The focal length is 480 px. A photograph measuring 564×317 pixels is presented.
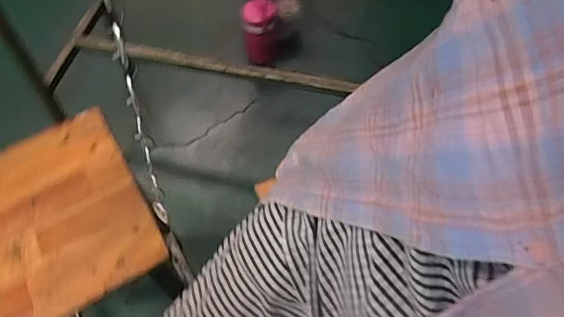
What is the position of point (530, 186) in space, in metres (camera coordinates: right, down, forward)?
(0.123, 0.013, 0.254)

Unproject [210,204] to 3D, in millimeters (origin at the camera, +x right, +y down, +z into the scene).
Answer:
(-215, 133, 1407)

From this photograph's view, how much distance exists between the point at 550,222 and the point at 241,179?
1.241 m

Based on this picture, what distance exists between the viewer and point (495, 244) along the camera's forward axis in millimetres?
275

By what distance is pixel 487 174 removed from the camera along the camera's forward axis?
269 millimetres

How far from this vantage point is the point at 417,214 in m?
0.319

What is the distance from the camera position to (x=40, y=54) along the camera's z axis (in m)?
1.713

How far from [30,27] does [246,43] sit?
2.670 feet

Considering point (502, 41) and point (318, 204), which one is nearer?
point (502, 41)

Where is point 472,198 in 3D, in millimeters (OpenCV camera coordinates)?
(104, 22, 279)

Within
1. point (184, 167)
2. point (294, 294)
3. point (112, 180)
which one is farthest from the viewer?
point (184, 167)

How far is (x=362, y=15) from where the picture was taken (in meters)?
1.746

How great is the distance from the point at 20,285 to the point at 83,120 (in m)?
0.273

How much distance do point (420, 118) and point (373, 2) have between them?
1562 millimetres

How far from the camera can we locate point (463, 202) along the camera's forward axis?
0.282 metres

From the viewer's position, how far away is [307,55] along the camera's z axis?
171.7 cm

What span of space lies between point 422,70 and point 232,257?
325mm

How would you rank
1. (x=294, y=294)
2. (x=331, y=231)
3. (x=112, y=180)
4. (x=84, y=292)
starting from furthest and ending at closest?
(x=112, y=180)
(x=84, y=292)
(x=294, y=294)
(x=331, y=231)

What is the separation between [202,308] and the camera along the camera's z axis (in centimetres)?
54.8

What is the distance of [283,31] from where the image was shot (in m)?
1.629

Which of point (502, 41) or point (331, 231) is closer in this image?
point (502, 41)

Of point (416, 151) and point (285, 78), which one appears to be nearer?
point (416, 151)

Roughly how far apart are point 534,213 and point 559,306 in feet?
0.155
